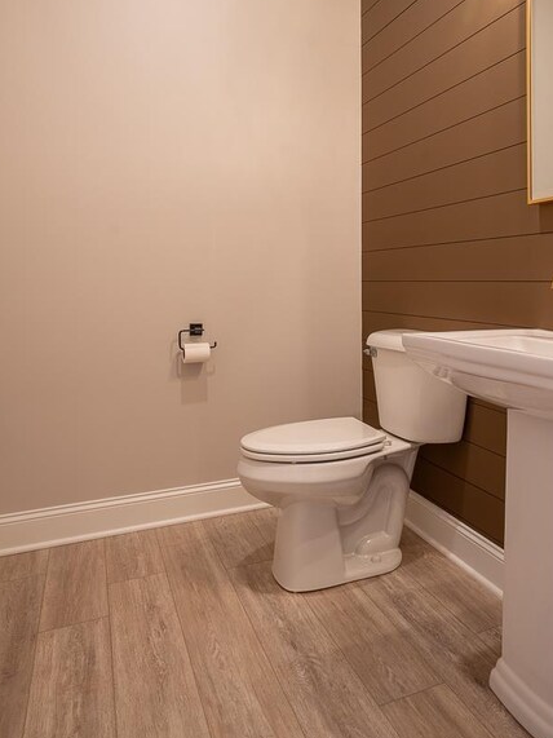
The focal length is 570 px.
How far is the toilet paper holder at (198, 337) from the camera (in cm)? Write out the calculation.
Endpoints: (177, 343), (216, 343)
Actual size ≈ 16.0 cm
Size in pixels = 216 - 177 = 39 px
Distance = focal length × actual size / size in pixels = 570 × 16.0 / 39 = 233.8 cm
